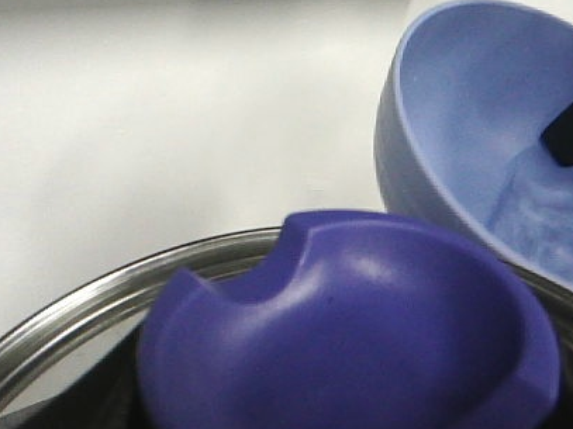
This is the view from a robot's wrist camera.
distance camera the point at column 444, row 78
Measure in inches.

12.5 in

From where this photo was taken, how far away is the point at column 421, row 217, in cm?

25.8 cm

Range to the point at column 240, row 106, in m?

0.499 m

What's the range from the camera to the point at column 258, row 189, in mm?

538 mm

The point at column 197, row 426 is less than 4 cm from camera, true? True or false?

false

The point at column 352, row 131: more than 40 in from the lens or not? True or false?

false

